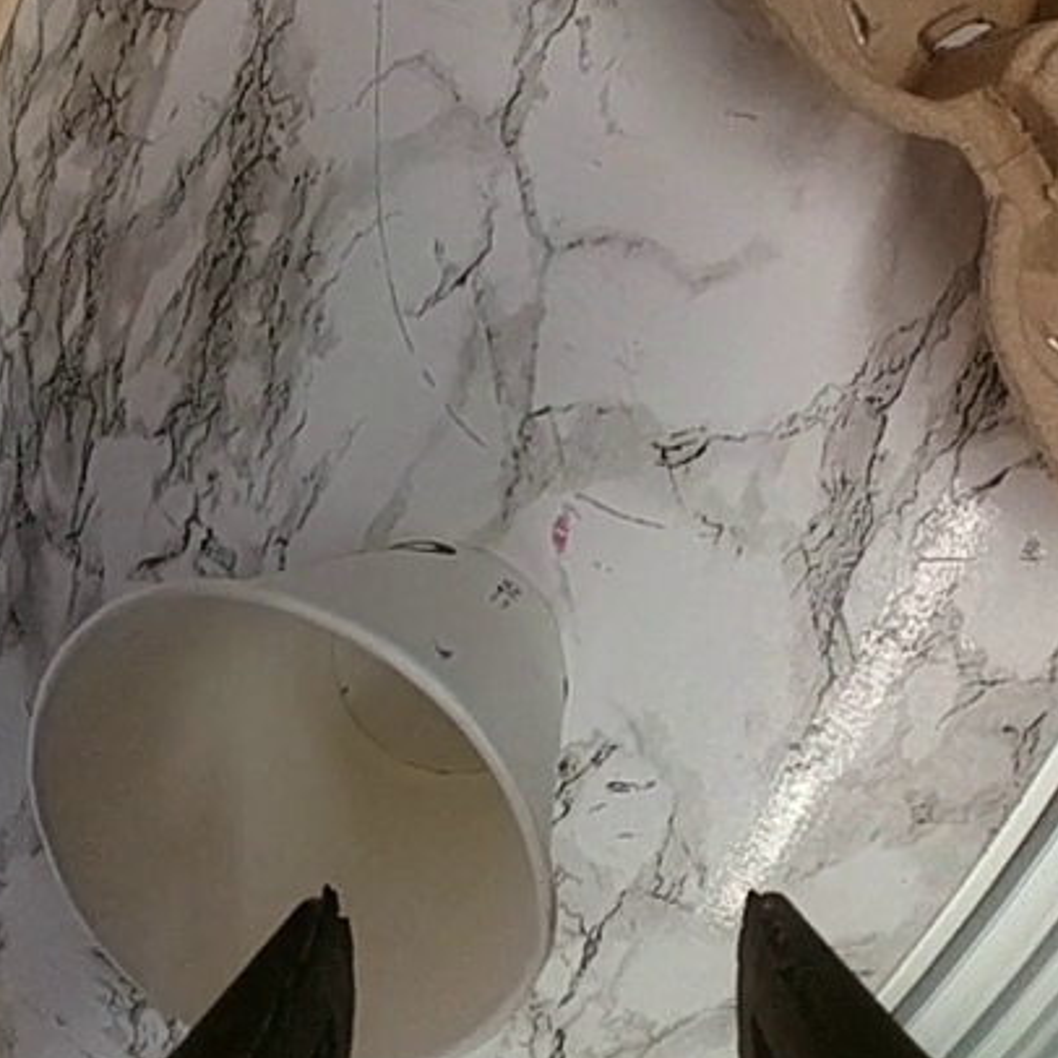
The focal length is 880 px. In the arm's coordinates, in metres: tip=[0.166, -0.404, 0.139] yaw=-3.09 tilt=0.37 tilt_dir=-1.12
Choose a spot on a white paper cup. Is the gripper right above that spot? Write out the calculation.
White paper cup: at (298, 819)
Spot straight below the gripper: (620, 650)
Error right in the image ≈ -0.068 m
Error up in the image ≈ -0.029 m
Image right, in the arm's axes = (cos(yaw), sin(yaw)) = (cos(-3.09), sin(-3.09)) = (-0.999, -0.052)
Image up, in the arm's axes = (-sin(yaw), cos(yaw)) = (0.052, -0.999)
Move = error right × image right + error up × image up = -0.068 × (-0.999, -0.052) + (-0.029) × (0.052, -0.999) = (0.066, 0.033) m
Goal = tip + move = (0.166, -0.404) + (0.066, 0.033) = (0.232, -0.371) m
Distance to move = √(0.066² + 0.033²) = 0.074 m
Lined up (within 0.02 m)? 0.074 ≥ 0.02, so no
